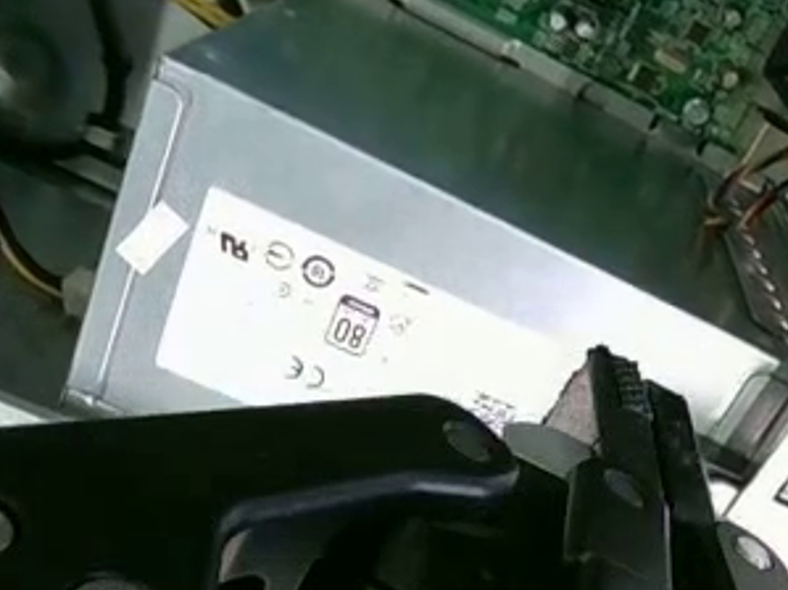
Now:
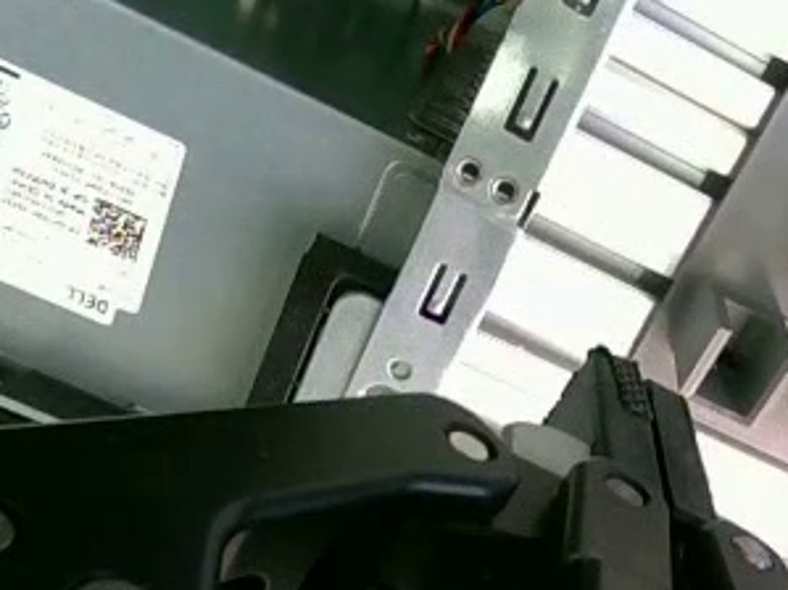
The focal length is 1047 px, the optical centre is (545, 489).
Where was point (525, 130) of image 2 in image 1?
out of view
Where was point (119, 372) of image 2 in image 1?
hidden
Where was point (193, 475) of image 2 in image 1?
on the gripper
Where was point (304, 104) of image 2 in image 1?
[679, 317]
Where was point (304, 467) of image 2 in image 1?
on the gripper
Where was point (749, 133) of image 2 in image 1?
out of view
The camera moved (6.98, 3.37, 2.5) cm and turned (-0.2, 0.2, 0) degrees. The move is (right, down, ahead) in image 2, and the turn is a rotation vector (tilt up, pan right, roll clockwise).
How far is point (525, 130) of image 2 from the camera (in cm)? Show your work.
Same point in image 1: out of view, so can't triangulate
Depth by eye ≈ 17.4 cm
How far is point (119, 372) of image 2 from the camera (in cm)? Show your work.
Same point in image 1: hidden, so can't triangulate
Depth by eye ≈ 21.5 cm
